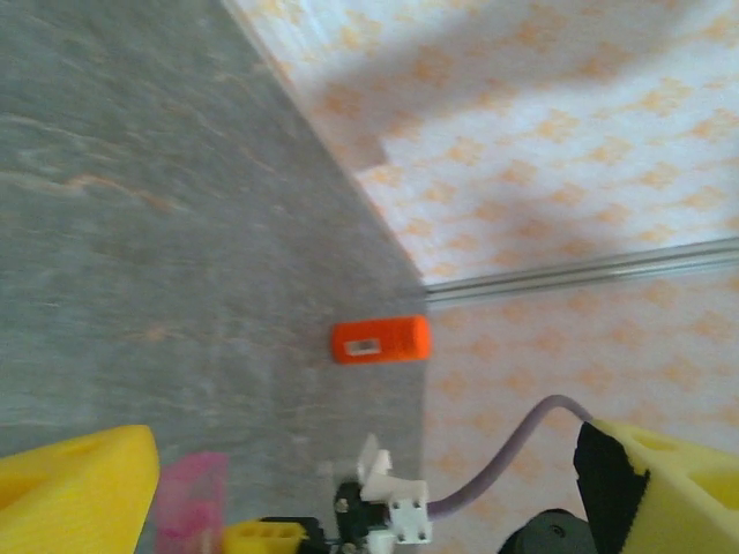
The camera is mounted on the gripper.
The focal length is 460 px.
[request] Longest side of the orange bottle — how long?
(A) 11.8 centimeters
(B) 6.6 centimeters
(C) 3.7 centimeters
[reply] (A) 11.8 centimeters
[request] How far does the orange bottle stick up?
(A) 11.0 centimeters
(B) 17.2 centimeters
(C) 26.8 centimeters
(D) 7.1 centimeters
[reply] (A) 11.0 centimeters
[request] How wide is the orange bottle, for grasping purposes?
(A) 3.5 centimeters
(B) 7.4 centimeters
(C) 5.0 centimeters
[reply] (C) 5.0 centimeters
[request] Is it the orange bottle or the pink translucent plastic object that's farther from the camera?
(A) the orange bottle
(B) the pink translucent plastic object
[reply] (A) the orange bottle
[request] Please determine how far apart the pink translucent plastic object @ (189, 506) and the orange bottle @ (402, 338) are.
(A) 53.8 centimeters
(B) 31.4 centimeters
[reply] (B) 31.4 centimeters
